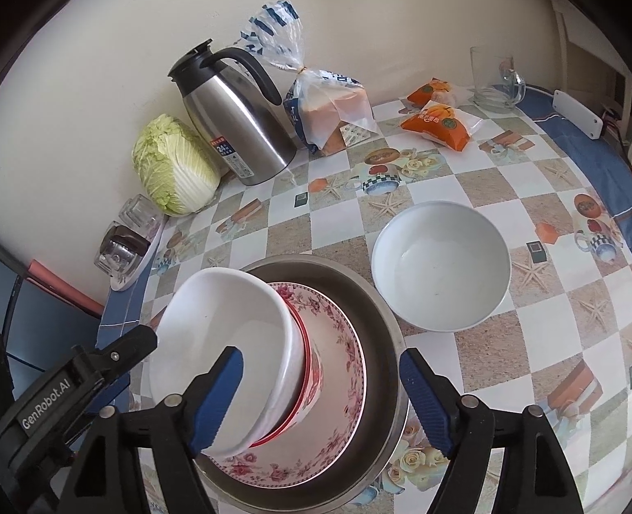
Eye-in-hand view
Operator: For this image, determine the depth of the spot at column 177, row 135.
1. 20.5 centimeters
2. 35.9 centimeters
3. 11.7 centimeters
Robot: 2.
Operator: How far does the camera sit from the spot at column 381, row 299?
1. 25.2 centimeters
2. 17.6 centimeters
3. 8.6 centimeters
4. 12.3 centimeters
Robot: 2.
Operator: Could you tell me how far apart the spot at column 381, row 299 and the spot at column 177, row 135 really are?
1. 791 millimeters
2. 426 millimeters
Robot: 2.
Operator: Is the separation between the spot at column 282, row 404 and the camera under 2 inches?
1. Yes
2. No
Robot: 2.
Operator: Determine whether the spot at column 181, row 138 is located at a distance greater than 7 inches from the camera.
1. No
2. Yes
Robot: 2.
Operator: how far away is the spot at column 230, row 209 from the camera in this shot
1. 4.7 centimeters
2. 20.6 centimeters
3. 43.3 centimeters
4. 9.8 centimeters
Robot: 3.
